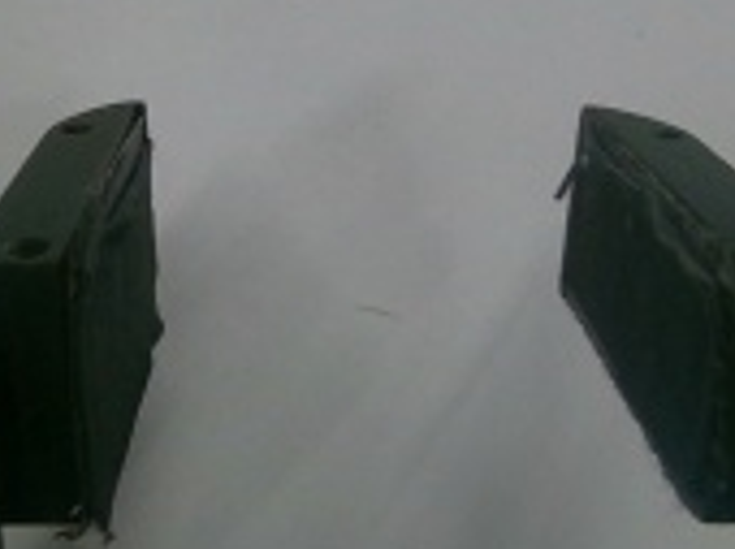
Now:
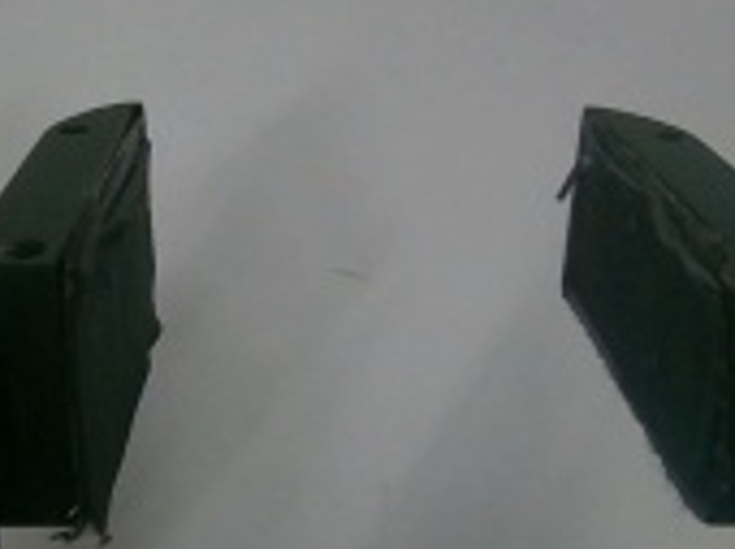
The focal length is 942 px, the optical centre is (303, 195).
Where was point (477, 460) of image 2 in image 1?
[505, 535]
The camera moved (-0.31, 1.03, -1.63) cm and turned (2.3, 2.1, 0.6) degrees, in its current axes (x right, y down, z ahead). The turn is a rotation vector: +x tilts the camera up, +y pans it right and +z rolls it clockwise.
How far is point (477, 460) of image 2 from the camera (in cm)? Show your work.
Same point in image 1: (505, 535)
Lens distortion: small
With the camera's turn undone = (505, 535) rotated by (-2.3, -2.1, -0.6) degrees = (476, 574)
Shift in y = 574 - 460 = 114 px
Pixels from centre = 574 - 195 = 379 px
Depth = (focal length × move down - pixels from centre × move ahead) / shift = (942 × 1.03 - 379 × (-1.63)) / 114 = (970.26 - (-617.77)) / 114 = 1588.03 / 114 = 13.9 cm
